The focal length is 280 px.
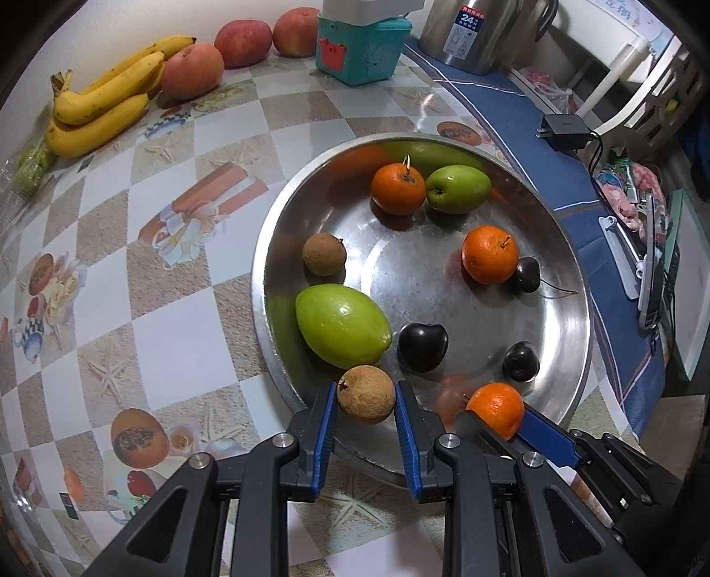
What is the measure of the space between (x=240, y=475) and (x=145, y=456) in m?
0.125

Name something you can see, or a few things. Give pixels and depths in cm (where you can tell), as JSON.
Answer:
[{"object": "brown longan", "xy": [365, 393], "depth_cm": 10.6}, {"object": "steel pan", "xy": [579, 321], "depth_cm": 16.0}, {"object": "bananas", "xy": [101, 96]}, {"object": "counter", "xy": [176, 340], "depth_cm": 14.4}]

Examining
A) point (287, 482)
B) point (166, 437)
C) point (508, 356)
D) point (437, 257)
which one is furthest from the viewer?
point (437, 257)

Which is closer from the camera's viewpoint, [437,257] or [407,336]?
[407,336]

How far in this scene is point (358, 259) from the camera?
0.177 metres

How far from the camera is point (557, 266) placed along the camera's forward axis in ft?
0.599

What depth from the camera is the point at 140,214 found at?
0.167 metres

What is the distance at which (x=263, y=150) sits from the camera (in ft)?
0.643

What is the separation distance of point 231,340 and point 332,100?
9.26 inches

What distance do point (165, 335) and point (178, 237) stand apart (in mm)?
68

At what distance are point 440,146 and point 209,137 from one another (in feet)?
0.638

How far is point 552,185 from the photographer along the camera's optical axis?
24.5cm

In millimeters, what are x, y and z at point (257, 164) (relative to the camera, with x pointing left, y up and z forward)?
(75, 97, 191)

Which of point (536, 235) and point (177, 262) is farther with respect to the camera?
point (536, 235)

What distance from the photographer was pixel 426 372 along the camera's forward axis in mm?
159

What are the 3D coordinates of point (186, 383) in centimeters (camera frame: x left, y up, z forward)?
(10.1, -5.4, 13.7)

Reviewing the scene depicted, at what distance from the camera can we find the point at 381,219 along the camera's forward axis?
0.189 m

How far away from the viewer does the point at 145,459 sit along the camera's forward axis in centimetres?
11.5
